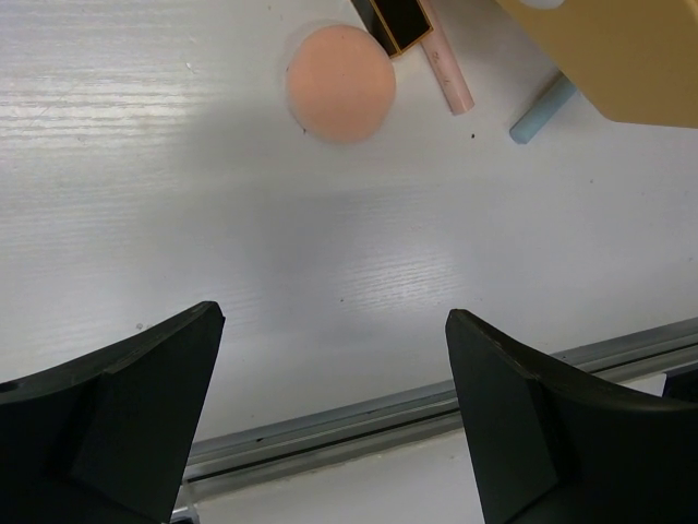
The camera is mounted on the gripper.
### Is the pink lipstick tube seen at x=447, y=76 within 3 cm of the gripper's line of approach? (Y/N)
N

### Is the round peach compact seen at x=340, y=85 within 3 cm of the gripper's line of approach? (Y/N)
Y

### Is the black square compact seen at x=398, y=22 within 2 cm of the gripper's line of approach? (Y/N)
N

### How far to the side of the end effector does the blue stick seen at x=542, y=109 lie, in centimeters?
Right 12.6 cm

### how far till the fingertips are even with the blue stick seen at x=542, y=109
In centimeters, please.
16.3 cm

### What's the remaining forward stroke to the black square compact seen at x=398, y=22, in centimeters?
14.6 cm

